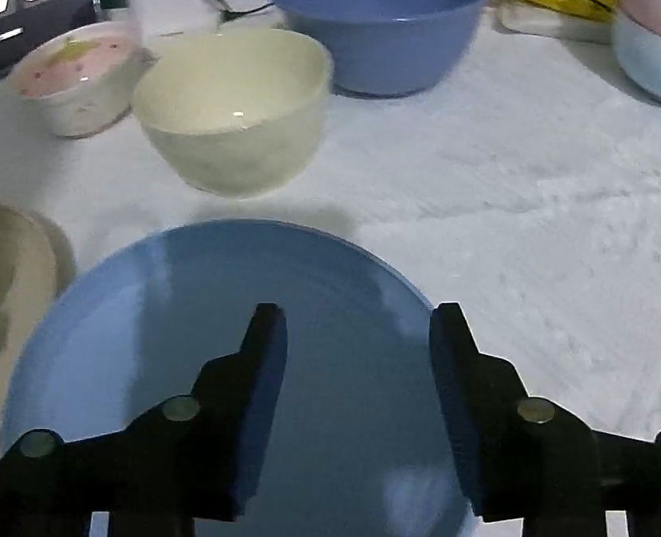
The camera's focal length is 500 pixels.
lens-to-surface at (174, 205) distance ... 29.5 centimetres
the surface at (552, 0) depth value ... 36.4 centimetres
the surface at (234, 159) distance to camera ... 24.9 centimetres
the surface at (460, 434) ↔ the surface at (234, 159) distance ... 20.0 centimetres
